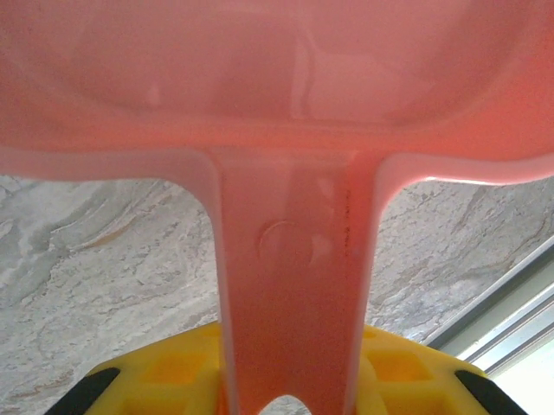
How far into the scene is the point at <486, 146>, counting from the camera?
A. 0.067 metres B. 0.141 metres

A

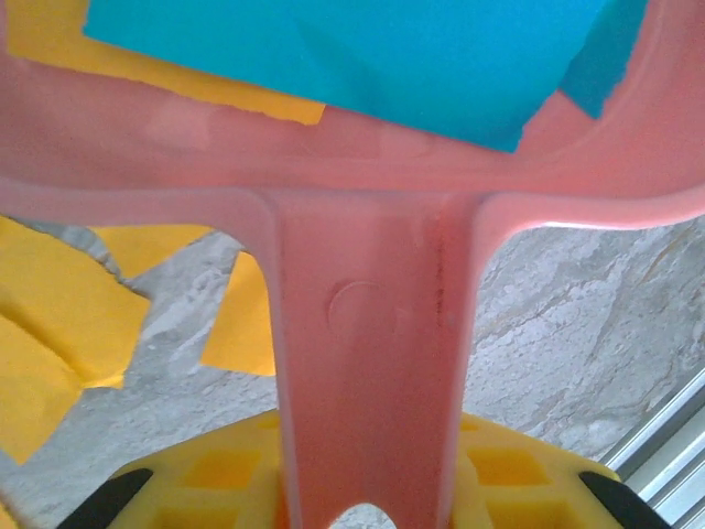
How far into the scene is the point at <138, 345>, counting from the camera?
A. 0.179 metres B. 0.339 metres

A

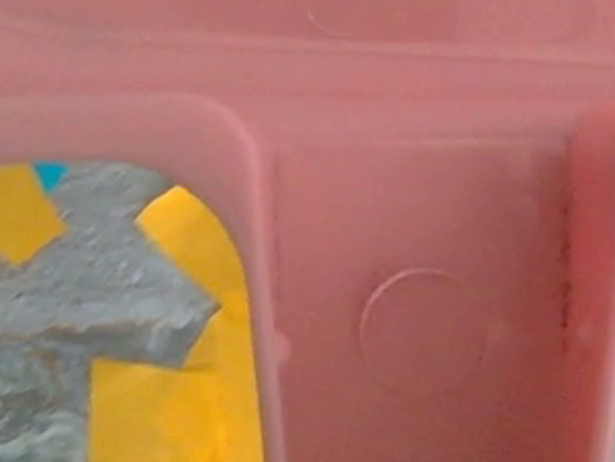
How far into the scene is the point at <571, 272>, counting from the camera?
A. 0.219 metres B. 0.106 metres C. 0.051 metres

C

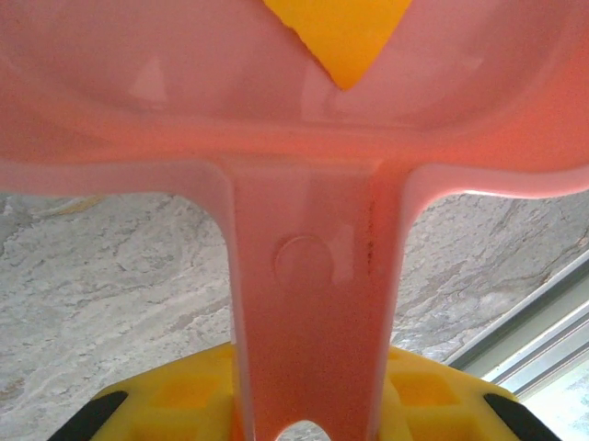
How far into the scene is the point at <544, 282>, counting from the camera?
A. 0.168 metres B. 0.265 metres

A

